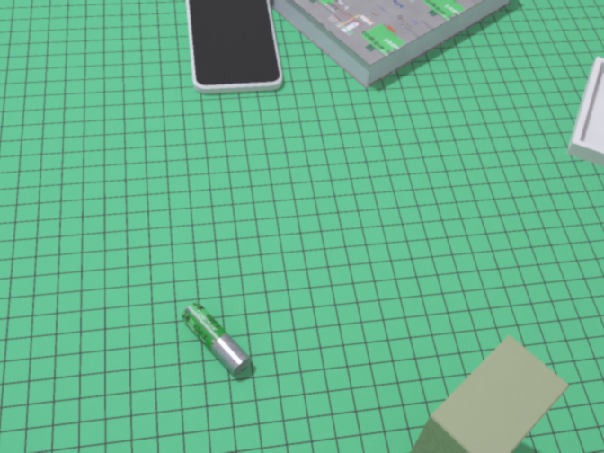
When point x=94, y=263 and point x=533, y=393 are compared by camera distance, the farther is point x=94, y=263.
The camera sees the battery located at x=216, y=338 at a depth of four hundred fifty-four millimetres.
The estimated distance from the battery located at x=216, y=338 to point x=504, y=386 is one hundred seventy-seven millimetres.
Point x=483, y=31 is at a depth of six hundred forty-seven millimetres.
